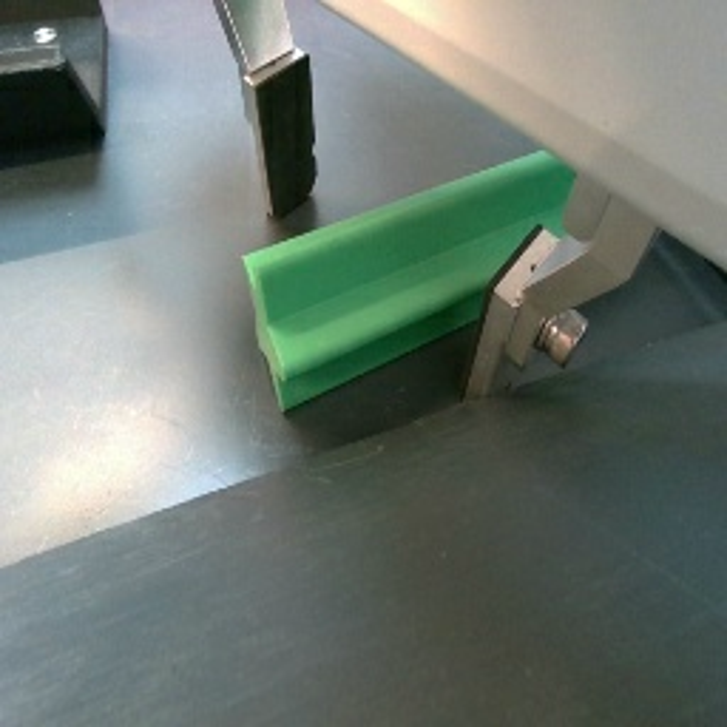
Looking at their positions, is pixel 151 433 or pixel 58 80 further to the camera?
pixel 58 80

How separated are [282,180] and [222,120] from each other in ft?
0.168

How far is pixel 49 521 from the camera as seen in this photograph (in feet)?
0.364

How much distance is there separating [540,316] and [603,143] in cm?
4.6

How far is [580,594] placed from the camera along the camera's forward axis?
5.2cm

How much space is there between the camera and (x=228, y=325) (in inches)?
5.60

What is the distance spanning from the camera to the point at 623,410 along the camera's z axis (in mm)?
95

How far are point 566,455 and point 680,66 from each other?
50 mm

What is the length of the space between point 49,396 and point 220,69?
0.148 m

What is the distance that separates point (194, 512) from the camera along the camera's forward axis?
0.096 metres

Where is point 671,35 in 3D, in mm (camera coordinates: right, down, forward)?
(38, -30, 53)

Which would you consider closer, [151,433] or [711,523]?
[711,523]

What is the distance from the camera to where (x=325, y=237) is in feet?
0.435

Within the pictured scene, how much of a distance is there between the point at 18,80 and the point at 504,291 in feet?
0.534

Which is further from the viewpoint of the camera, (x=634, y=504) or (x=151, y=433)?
(x=151, y=433)

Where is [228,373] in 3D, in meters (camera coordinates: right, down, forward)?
(-0.038, 0.002, 0.134)

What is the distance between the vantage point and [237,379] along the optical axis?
133 mm

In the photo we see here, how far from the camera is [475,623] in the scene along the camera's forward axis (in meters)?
0.052

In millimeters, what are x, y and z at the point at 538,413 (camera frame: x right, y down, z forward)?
(43, 9, 105)

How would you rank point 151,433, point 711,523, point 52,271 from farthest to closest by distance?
point 52,271 → point 151,433 → point 711,523

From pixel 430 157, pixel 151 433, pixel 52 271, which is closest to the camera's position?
pixel 151 433

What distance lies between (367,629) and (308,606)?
0.010 metres

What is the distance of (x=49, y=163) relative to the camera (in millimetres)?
177
